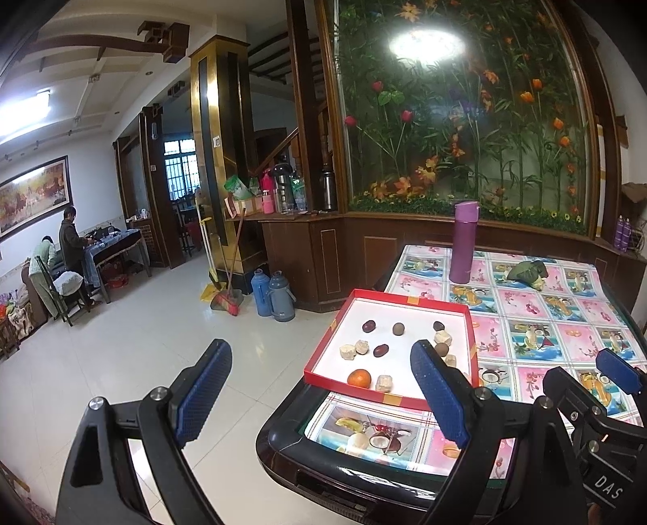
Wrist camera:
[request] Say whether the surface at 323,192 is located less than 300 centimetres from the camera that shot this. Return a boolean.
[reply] true
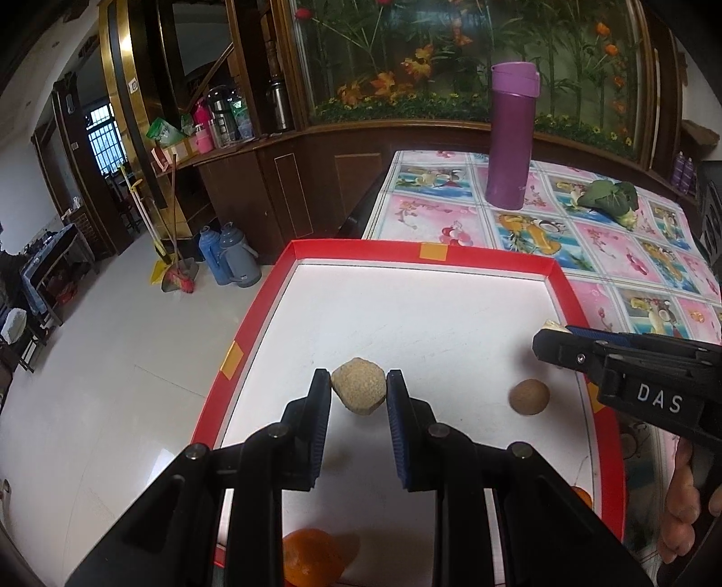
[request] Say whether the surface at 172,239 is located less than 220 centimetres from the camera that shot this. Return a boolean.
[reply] true
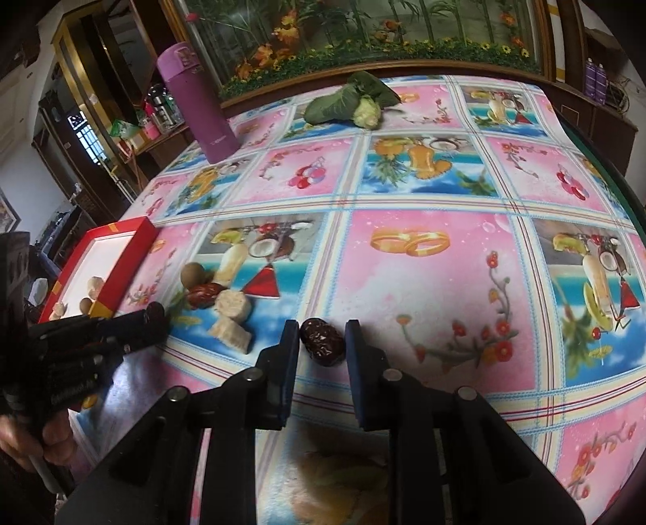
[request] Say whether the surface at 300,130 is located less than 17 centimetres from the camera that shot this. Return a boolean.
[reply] false
